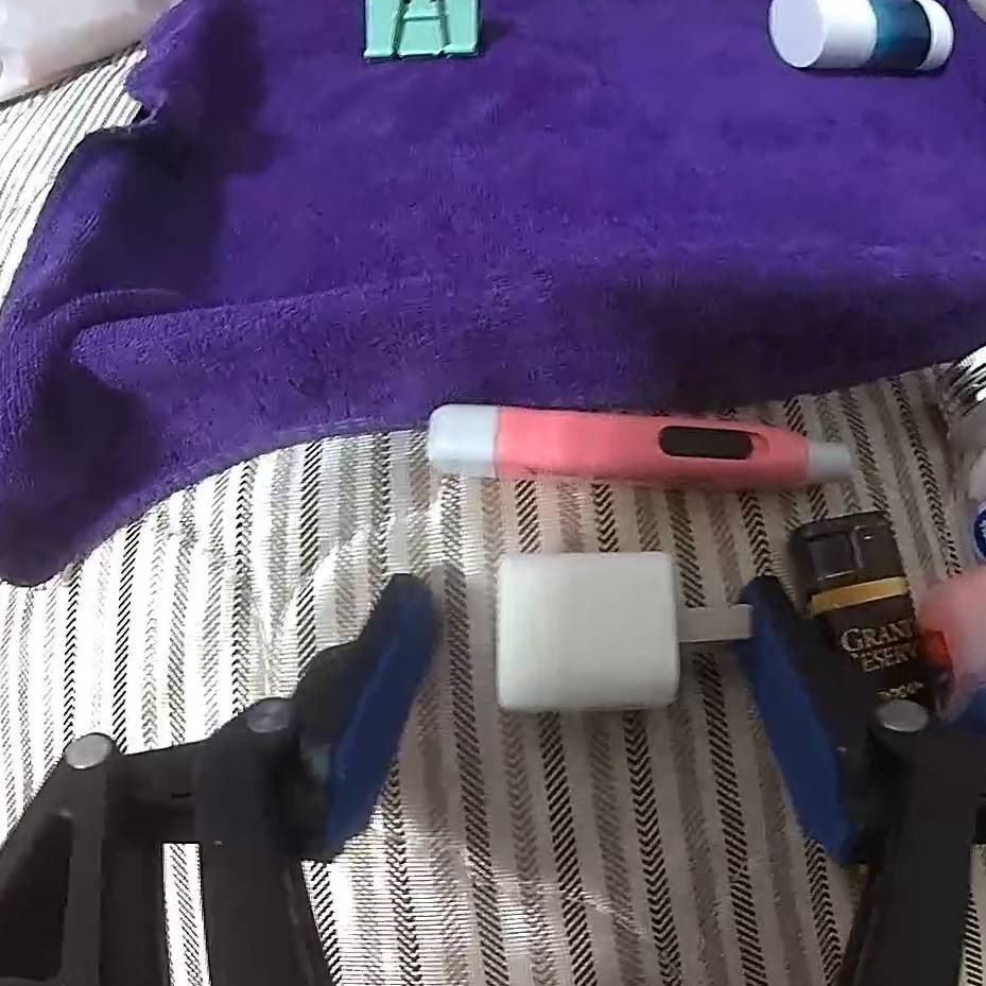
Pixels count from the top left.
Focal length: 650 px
If a zoomed-in crop is centered on the green binder clip and I want it on the white charger block located at column 585, row 625 instead, which way do I slide the crop, right or left?
a) right
b) left
a
If the two objects were slid sideways until they lined up along the camera's line of sight, which would be blocked from view, the white charger block located at column 585, row 625 or the green binder clip?
a) the white charger block
b) the green binder clip
b
Does `assert z(the white charger block located at column 585, row 625) >= z(the green binder clip)` pass, with z the distance along the camera's optical axis?
a) yes
b) no
b
Would pushing the white charger block located at column 585, row 625 to the right, as seen from the camera, move it toward the green binder clip?
a) no
b) yes
a
